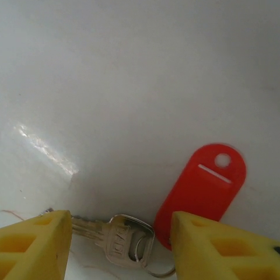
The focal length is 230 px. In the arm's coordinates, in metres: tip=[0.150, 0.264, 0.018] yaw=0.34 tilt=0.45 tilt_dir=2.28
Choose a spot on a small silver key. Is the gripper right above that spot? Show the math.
Small silver key: at (118, 240)
Where the gripper would land: (123, 217)
Gap right in the picture ≈ -0.002 m
Gap up in the picture ≈ -0.011 m
Picture right, in the arm's axes = (cos(yaw), sin(yaw)) = (cos(0.34), sin(0.34)) = (0.943, 0.333)
Picture up, in the arm's axes = (-sin(yaw), cos(yaw)) = (-0.333, 0.943)
Move = gap right · picture right + gap up · picture up = -0.002 · (0.943, 0.333) + (-0.011) · (-0.333, 0.943) = (0.002, -0.011) m
New position = tip + move = (0.150, 0.264) + (0.002, -0.011) = (0.152, 0.253) m
Length of the move = √(0.002² + (-0.011)²) = 0.011 m
Lined up (within 0.02 m)? 0.011 < 0.02, so yes
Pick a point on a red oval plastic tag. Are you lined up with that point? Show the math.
Red oval plastic tag: at (203, 188)
Where the gripper would land: (123, 217)
Gap right in the picture ≈ 0.033 m
Gap up in the picture ≈ 0.015 m
Picture right, in the arm's axes = (cos(yaw), sin(yaw)) = (cos(0.34), sin(0.34)) = (0.943, 0.333)
Picture up, in the arm's axes = (-sin(yaw), cos(yaw)) = (-0.333, 0.943)
Move = gap right · picture right + gap up · picture up = 0.033 · (0.943, 0.333) + 0.015 · (-0.333, 0.943) = (0.026, 0.025) m
New position = tip + move = (0.150, 0.264) + (0.026, 0.025) = (0.176, 0.289) m
Length of the move = √(0.026² + 0.025²) = 0.036 m
Lined up (within 0.02 m)? 0.036 ≥ 0.02, so no
